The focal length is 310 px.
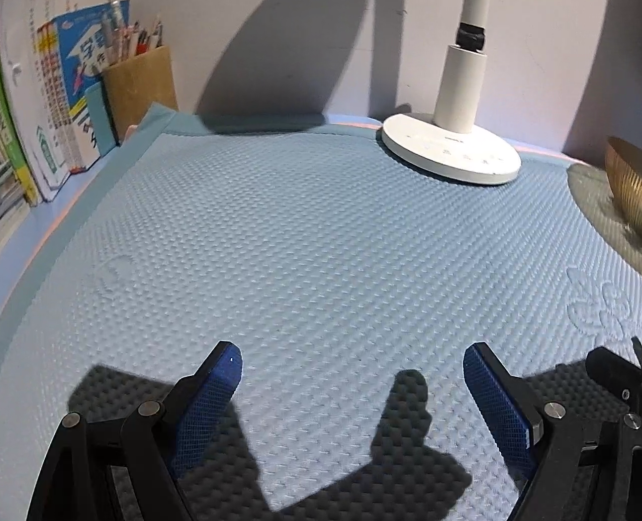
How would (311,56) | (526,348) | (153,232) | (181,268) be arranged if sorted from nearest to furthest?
1. (526,348)
2. (181,268)
3. (153,232)
4. (311,56)

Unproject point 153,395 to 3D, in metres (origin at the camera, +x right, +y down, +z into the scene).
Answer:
(-0.082, 0.064, 0.123)

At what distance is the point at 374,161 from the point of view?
0.272 m

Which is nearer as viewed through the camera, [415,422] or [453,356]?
[415,422]

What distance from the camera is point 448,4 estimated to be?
25.5 cm

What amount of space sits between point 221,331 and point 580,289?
240mm

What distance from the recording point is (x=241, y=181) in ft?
0.797

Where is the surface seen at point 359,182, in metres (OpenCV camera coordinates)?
(0.031, -0.064, 0.246)

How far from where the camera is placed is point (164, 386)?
127 millimetres

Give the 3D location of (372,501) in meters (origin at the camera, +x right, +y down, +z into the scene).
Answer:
(0.018, 0.096, 0.095)

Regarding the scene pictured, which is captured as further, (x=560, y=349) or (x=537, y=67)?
(x=537, y=67)

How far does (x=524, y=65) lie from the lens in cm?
28.8

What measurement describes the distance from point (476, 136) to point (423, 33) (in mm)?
150

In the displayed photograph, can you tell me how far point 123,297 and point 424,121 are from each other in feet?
1.122

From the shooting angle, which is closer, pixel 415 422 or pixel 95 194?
pixel 415 422

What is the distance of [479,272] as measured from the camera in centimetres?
17.8

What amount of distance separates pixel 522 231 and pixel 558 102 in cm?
30.1

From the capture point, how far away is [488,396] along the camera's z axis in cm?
8.3

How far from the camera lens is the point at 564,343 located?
0.452ft

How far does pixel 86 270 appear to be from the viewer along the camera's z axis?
174mm

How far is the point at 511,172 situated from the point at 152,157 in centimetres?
36.2

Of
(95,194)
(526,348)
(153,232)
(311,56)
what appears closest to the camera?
(526,348)

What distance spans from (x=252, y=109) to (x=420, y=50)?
9.31 inches
